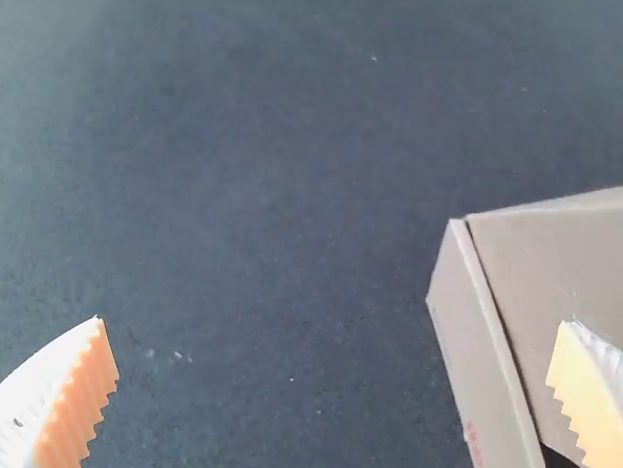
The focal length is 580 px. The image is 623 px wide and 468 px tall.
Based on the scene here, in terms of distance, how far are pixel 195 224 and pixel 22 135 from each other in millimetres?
177

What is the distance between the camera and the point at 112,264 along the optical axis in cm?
33.4

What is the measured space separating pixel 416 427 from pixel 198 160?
0.213 meters

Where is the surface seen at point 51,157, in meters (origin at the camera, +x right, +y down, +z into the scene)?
(-0.189, -0.055, 0.377)

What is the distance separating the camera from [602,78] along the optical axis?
39.9cm

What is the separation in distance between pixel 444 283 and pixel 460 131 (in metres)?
0.141

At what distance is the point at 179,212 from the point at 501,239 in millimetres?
209

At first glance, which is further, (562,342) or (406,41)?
(406,41)

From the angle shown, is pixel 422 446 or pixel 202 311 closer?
pixel 422 446

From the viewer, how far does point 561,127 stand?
373 millimetres

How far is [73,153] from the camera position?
0.377 meters

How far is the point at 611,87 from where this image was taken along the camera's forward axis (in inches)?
15.50

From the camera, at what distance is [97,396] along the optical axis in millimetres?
118

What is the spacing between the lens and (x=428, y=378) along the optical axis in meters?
0.294

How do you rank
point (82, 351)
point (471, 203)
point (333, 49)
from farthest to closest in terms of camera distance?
1. point (333, 49)
2. point (471, 203)
3. point (82, 351)

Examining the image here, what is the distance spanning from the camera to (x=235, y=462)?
10.88 inches

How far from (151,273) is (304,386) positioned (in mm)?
113

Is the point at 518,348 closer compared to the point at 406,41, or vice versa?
the point at 518,348

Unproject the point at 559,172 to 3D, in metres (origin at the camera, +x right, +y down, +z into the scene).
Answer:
(0.165, -0.041, 0.355)

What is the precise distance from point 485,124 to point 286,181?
0.141m

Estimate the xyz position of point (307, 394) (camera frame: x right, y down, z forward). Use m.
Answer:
(-0.002, 0.083, 0.293)

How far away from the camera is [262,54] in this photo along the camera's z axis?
41.3 cm

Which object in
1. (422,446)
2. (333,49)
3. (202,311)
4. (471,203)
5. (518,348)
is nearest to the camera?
(518,348)
